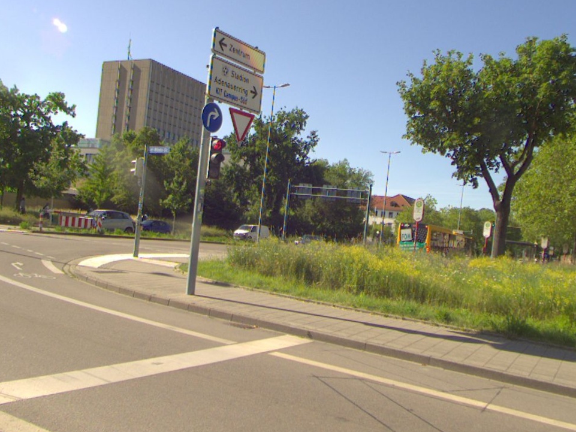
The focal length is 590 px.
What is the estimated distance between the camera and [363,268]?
1472 centimetres

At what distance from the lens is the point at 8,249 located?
56.2 ft

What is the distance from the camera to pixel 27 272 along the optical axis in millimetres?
13348

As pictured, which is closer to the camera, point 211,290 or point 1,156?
point 211,290

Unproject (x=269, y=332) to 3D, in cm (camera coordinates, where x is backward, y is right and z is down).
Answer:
(-963, -31, 185)

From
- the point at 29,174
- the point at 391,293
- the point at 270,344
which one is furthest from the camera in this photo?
the point at 29,174

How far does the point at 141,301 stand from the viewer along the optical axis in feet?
37.0

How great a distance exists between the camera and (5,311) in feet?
27.5

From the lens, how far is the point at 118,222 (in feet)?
121

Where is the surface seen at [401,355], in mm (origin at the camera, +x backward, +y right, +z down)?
(-8895, 1695, 2022)

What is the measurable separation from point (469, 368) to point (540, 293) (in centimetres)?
504

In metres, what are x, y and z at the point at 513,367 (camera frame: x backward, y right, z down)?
(-8.65, 3.25, 2.12)

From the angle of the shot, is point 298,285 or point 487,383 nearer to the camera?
point 487,383

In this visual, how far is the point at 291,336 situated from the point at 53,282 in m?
5.77

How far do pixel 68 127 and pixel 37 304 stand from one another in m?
49.1

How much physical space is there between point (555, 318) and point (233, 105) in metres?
7.78

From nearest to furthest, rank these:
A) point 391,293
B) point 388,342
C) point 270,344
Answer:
point 270,344 → point 388,342 → point 391,293

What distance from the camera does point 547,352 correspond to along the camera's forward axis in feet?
33.6

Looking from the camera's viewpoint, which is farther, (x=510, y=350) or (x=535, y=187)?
(x=535, y=187)

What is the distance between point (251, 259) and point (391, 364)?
8.39 metres

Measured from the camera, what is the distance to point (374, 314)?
12162mm

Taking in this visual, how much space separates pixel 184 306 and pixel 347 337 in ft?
10.6

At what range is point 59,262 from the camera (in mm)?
16080
